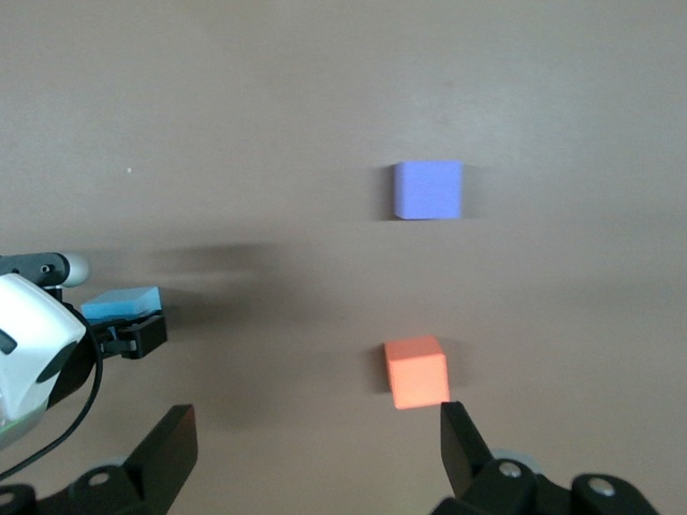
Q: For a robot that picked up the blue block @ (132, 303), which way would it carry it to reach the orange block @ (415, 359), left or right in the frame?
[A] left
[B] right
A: [B]
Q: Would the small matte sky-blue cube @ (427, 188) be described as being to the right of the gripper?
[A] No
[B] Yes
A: [B]
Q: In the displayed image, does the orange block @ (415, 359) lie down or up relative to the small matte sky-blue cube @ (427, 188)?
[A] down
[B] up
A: [A]
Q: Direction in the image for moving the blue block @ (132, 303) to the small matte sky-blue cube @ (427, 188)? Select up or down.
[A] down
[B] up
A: [B]
